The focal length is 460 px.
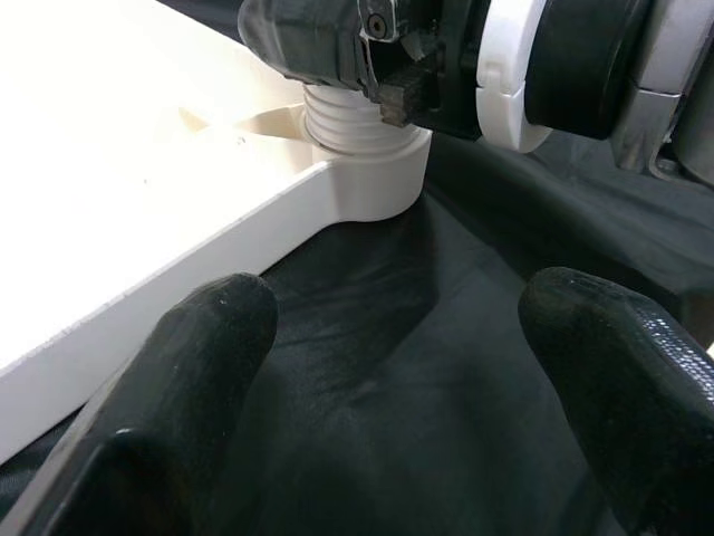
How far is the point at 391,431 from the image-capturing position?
0.14 metres

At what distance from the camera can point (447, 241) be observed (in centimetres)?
20.1

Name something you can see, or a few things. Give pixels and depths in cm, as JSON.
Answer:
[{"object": "corner socket", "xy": [374, 180], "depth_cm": 17.5}]

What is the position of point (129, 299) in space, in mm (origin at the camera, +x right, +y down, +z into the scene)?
(-60, 8, 117)

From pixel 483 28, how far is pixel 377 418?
0.373ft

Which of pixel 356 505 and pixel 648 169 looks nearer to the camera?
pixel 648 169

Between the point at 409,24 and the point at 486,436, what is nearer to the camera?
the point at 409,24

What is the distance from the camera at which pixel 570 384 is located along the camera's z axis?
8.0 cm

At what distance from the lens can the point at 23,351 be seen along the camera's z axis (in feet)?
0.35

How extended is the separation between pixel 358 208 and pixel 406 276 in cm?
3.4

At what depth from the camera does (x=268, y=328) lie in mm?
94

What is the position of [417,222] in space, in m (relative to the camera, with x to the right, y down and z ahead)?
(0.025, -0.021, 0.207)

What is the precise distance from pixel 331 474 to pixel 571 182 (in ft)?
0.60

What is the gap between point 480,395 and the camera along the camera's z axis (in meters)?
0.15

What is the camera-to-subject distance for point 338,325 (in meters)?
0.17

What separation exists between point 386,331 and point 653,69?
0.11 m

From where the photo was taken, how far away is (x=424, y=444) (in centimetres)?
14.2

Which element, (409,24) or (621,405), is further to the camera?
(409,24)
